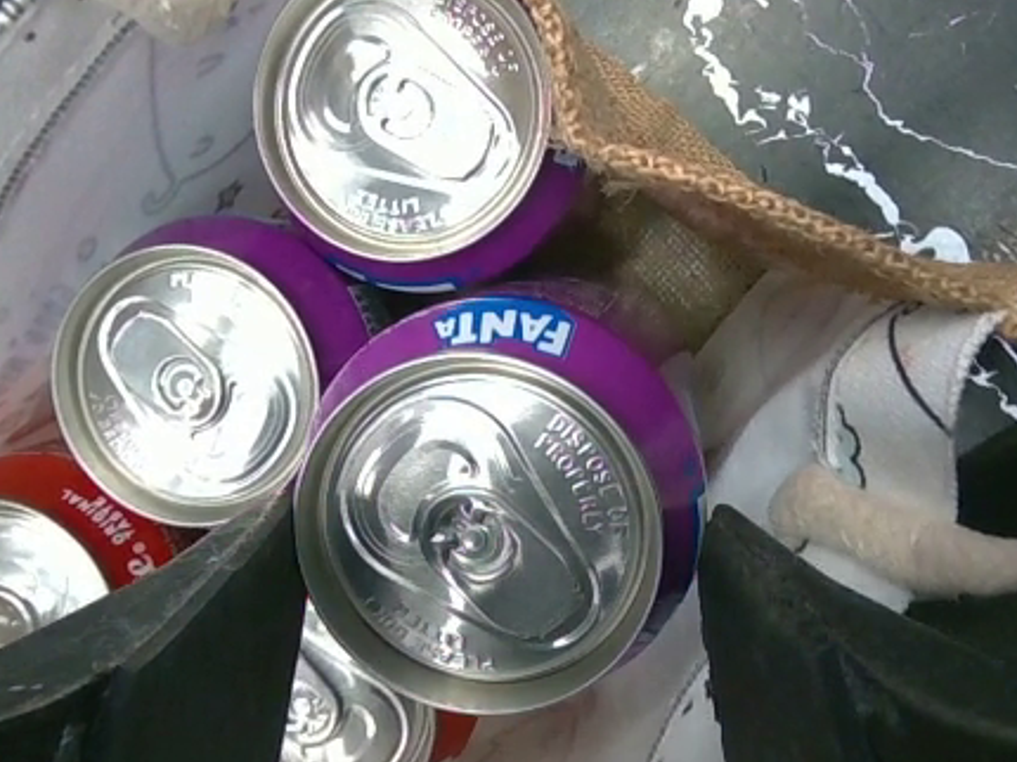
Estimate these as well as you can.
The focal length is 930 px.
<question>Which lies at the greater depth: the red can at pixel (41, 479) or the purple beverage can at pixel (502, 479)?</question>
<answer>The red can</answer>
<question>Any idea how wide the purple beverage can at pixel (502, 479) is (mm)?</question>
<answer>60 mm</answer>
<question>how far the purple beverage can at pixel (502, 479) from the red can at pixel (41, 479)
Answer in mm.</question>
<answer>115 mm</answer>
